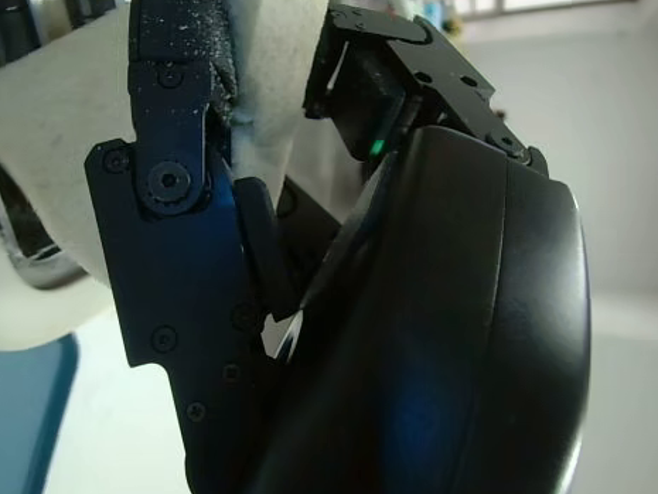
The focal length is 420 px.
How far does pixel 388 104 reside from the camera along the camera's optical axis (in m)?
0.107

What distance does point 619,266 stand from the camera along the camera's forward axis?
3.551 meters

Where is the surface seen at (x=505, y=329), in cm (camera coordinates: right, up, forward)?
(2.5, -1.2, 6.5)

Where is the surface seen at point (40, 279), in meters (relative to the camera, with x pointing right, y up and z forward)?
(-0.093, -0.011, 0.130)

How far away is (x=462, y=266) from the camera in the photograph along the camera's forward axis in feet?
0.223

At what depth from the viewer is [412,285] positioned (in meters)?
0.065

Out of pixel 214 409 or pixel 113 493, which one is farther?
pixel 113 493

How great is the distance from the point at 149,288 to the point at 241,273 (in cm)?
1.6

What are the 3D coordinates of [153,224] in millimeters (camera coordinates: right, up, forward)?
(-31, 4, 73)

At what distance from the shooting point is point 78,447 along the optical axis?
337 millimetres

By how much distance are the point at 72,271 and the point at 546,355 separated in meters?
0.143

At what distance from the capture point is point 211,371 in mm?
74

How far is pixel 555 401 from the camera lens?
64 mm

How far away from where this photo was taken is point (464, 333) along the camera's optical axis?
0.207ft

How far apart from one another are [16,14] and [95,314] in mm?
106

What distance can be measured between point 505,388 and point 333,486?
0.088 ft

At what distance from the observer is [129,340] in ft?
0.238

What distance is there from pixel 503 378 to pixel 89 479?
1.342ft

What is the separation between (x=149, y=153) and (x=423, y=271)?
50 mm

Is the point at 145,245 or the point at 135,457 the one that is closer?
the point at 145,245

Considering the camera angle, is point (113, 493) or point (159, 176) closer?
point (159, 176)
